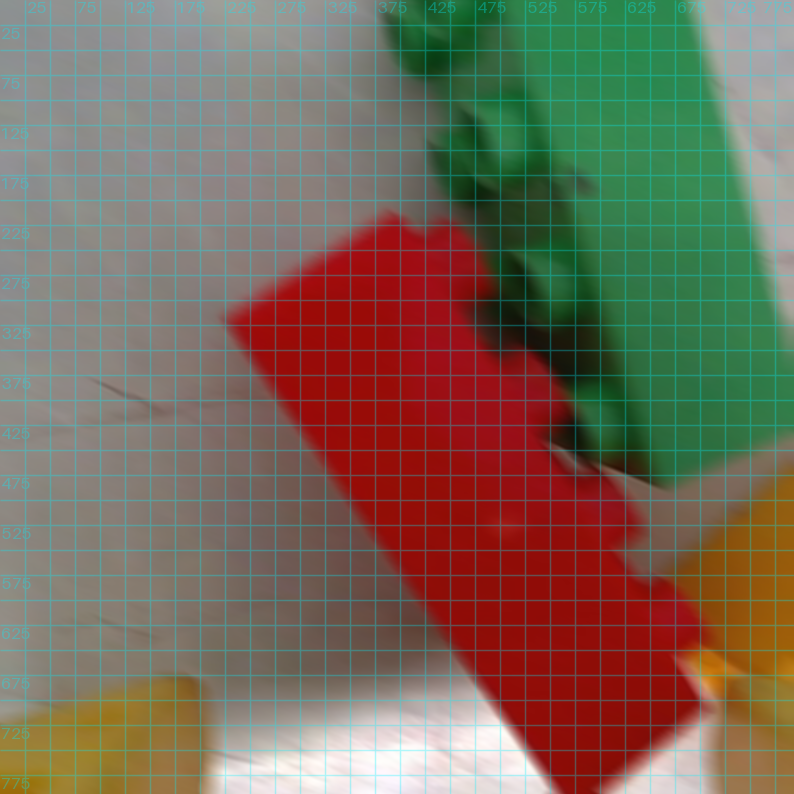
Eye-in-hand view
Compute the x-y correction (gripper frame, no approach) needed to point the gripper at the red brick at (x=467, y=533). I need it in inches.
0 to the right, 1 up
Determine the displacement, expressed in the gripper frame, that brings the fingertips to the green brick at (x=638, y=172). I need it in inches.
1 to the right, 2 up, 1 forward
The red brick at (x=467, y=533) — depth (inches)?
3
